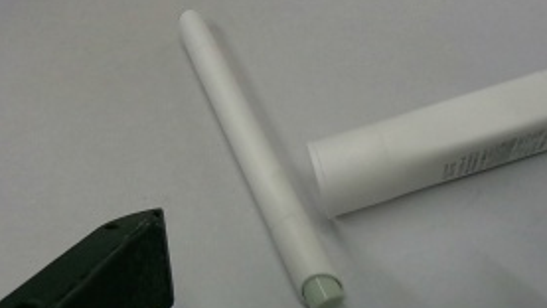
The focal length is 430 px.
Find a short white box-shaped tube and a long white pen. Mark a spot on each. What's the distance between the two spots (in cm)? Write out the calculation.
Short white box-shaped tube: pixel (534, 113), depth: about 12.5 cm
Long white pen: pixel (309, 265), depth: about 12.1 cm
Offset in the image plane: about 7.9 cm
Depth offset = 12.5 - 12.1 = 0.4 cm
Distance = sqrt(offset in the image plane^2 + depth offset^2) = sqrt(7.9^2 + 0.4^2) = 7.9 cm
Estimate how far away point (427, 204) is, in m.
0.14
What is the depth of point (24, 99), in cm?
19.2
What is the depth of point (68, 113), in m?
0.18
